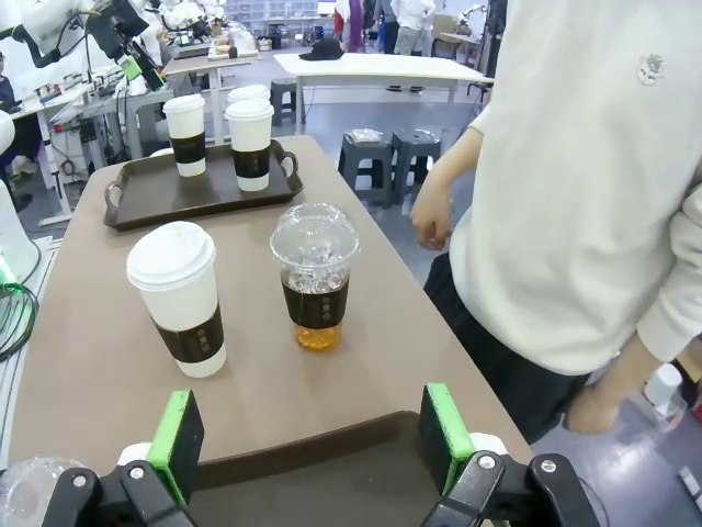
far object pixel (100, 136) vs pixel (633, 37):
pixel (100, 136)
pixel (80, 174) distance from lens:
99 inches
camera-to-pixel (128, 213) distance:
27 inches
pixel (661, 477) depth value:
43 inches
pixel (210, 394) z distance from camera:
16 inches
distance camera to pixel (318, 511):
13 inches
